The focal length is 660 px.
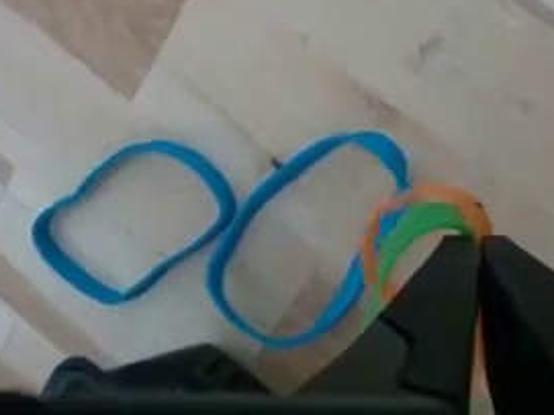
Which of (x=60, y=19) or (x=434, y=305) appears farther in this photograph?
(x=60, y=19)

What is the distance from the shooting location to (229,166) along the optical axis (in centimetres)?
19.9

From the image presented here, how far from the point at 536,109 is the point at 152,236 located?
0.401 feet

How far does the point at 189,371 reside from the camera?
0.632 ft

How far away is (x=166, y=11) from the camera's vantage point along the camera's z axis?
0.198 metres

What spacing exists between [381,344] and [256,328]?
0.140m

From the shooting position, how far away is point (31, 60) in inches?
8.76

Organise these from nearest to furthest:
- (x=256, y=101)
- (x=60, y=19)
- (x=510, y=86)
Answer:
(x=510, y=86)
(x=256, y=101)
(x=60, y=19)

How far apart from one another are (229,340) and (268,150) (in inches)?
2.39

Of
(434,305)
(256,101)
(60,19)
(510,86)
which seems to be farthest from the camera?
(60,19)

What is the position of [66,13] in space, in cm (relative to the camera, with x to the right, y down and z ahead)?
(-6.2, -5.9, 21.3)

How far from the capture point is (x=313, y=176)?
0.188 metres

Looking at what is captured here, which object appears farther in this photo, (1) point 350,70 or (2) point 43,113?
(2) point 43,113

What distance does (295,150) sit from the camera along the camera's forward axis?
0.189 meters

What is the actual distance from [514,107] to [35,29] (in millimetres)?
149

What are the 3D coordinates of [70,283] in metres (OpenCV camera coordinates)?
(-0.064, 0.024, 0.233)

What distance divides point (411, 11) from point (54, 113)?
0.119m

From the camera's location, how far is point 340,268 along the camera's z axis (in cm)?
19.1

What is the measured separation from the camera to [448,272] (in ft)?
0.286

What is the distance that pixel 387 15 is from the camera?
16.9cm

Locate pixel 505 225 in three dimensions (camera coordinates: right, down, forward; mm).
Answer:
(60, 5, 167)

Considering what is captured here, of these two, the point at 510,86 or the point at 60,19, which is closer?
the point at 510,86

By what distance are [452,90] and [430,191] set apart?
2.8cm
